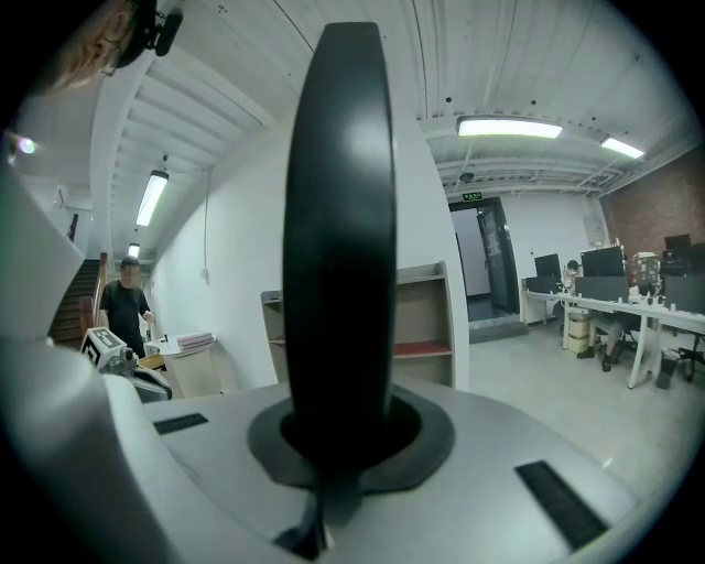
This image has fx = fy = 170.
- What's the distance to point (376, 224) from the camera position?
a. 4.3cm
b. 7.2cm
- a
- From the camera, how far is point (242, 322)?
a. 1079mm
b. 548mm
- a
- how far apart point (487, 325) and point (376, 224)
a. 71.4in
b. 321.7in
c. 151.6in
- c
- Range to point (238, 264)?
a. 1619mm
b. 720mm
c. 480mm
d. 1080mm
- d
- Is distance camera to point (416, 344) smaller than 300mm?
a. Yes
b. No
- b
